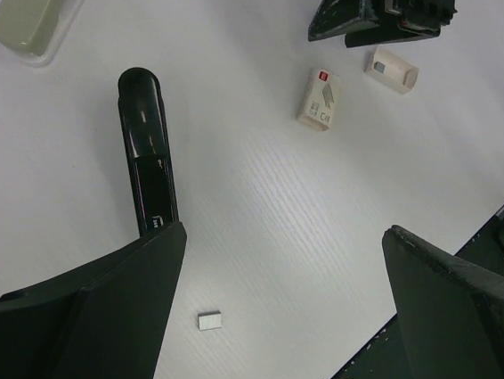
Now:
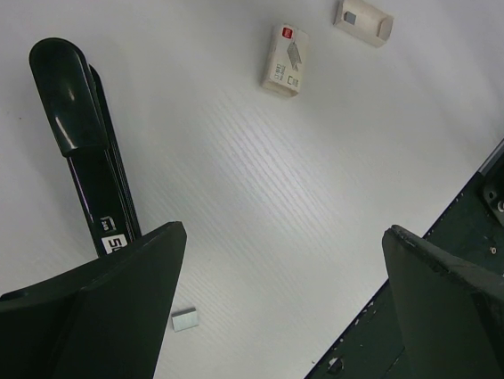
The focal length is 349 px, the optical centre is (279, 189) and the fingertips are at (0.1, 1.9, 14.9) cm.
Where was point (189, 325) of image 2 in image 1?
[213, 326]
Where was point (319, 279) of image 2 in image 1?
[335, 300]
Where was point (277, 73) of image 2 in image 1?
[312, 109]
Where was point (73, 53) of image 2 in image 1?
[151, 81]
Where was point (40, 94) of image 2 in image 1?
[120, 110]
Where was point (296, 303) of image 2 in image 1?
[312, 320]
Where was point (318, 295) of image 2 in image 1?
[333, 315]
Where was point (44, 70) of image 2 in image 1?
[127, 91]
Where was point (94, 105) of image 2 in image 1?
[161, 122]
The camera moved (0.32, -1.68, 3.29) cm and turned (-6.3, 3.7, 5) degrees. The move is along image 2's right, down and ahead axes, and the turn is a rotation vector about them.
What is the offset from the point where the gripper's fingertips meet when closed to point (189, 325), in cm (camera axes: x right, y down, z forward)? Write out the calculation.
Match in image 1: (213, 326)
Lens distortion: small
Corrected for the turn = (213, 326) rotated by (6.3, -3.7, -5) degrees = (203, 291)
Shift in y = 291 - 325 = -34 px
Pixels from centre = 291 - 189 = 102 px
Depth = (focal length × move down - pixels from centre × move ahead) / shift = (349 × (-1.68) - 102 × 3.29) / (-34) = (-586.32 - 335.58) / (-34) = -921.9 / (-34) = 27.1 cm
Right of the camera = (x - centre x) × depth / focal length = (189 - 279) × 27.1 / 349 = -7.0 cm
Down from the camera = (y - centre y) × depth / focal length = (325 - 189) × 27.1 / 349 = 10.6 cm
Offset = (right, down, depth) - fingertips = (-7.0, 10.6, 27.1) - (0.1, 1.9, 14.9) = (-7.1, 8.7, 12.2) cm
Would the fingertips close on that exact spot? no
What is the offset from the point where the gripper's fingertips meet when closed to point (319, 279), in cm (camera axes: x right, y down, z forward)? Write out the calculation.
Match in image 1: (335, 300)
Lens distortion: small
Corrected for the turn = (335, 300) rotated by (6.3, -3.7, -5) degrees = (318, 254)
Shift in y = 254 - 279 = -25 px
Pixels from centre = 254 - 189 = 65 px
Depth = (focal length × move down - pixels from centre × move ahead) / shift = (349 × (-1.68) - 65 × 3.29) / (-25) = (-586.32 - 213.85) / (-25) = -800.17 / (-25) = 32.0 cm
Right of the camera = (x - centre x) × depth / focal length = (319 - 279) × 32.0 / 349 = 3.7 cm
Down from the camera = (y - centre y) × depth / focal length = (279 - 189) × 32.0 / 349 = 8.3 cm
Offset = (right, down, depth) - fingertips = (3.7, 8.3, 32.0) - (0.1, 1.9, 14.9) = (3.6, 6.4, 17.1) cm
Would the fingertips close on that exact spot? no
